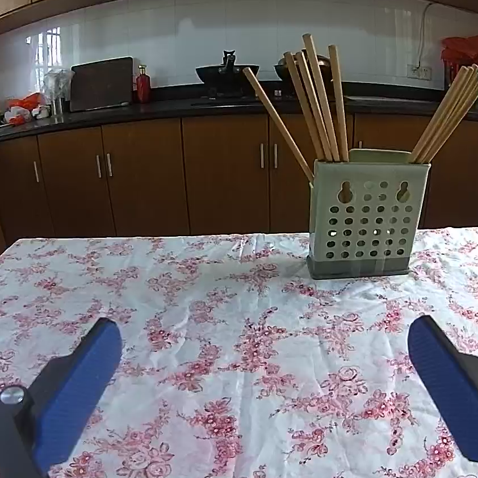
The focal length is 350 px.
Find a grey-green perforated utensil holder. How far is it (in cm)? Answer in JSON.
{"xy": [367, 201], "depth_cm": 37.3}
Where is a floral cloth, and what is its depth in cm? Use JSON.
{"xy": [266, 435], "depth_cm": 21.4}
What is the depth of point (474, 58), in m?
1.64
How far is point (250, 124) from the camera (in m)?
1.45
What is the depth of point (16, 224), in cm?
157.5
